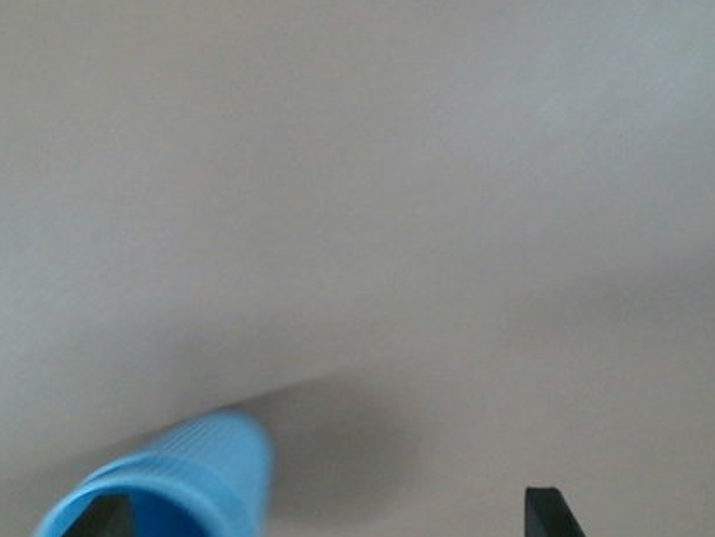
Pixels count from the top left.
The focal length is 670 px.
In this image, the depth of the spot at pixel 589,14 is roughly 350 mm.
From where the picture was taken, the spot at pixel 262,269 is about 374 mm away.
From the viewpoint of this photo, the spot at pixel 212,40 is 362 mm away.
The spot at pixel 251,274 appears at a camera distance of 374 mm.
